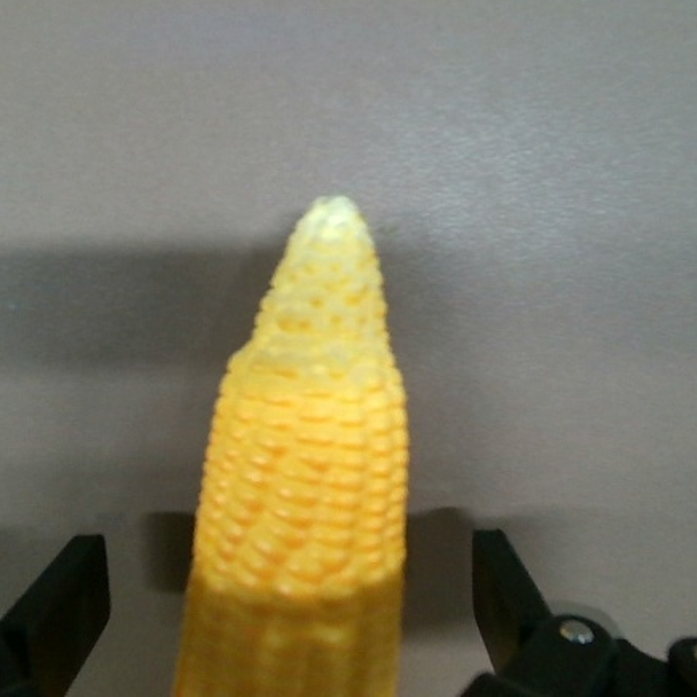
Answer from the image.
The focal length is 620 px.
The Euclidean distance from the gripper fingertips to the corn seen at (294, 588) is 2 in.
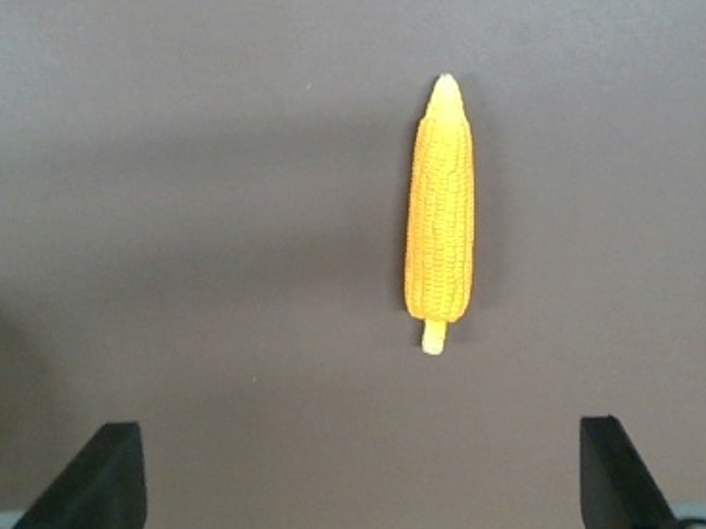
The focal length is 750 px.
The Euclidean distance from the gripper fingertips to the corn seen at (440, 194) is 15 in.
